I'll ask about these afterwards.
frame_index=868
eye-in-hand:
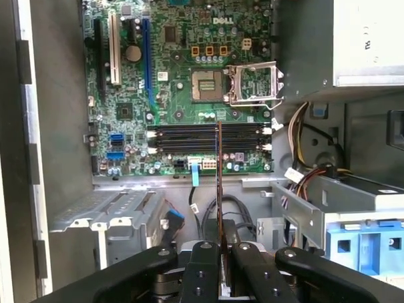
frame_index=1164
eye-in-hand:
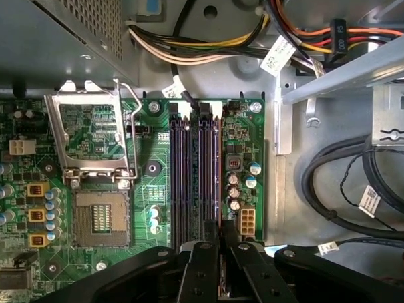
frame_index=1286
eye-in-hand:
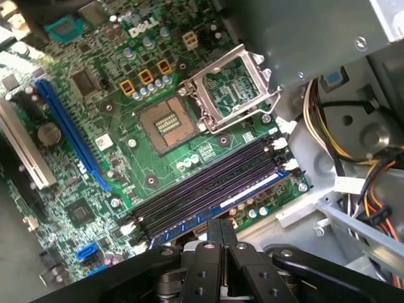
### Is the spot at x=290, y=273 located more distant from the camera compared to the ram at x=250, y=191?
no

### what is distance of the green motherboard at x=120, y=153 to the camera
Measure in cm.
23.8 cm

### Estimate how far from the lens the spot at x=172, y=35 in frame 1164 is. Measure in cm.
19.1 cm

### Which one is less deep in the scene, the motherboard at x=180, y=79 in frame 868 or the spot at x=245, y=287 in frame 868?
the spot at x=245, y=287 in frame 868

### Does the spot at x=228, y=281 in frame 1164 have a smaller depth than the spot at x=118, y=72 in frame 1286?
yes

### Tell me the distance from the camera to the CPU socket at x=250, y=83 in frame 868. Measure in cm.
35.5 cm

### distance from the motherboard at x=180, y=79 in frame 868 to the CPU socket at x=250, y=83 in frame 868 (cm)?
9.4 cm

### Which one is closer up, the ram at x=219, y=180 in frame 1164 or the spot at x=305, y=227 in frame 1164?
the ram at x=219, y=180 in frame 1164

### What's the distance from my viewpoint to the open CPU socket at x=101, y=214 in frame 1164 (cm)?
19.1 cm

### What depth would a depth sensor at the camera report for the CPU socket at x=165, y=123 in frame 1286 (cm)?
23.7 cm

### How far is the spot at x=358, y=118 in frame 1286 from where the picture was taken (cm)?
25.3 cm

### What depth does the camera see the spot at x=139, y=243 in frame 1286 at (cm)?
22.6 cm

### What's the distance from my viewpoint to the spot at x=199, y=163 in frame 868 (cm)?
35.4 cm

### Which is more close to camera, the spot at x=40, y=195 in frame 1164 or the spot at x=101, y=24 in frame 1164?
the spot at x=101, y=24 in frame 1164

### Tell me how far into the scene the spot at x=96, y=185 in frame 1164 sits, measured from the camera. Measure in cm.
18.8 cm

